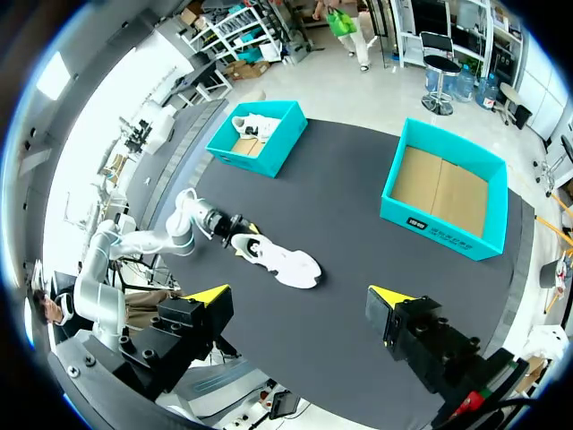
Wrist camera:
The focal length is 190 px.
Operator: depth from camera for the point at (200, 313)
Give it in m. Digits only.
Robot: 0.074
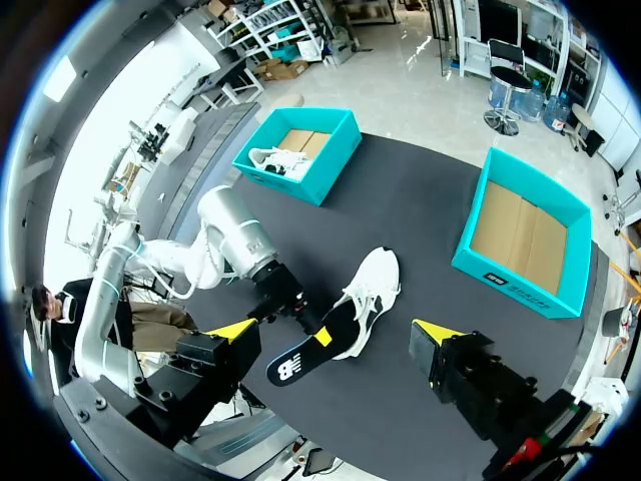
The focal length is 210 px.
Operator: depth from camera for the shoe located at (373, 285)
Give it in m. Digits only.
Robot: 0.451
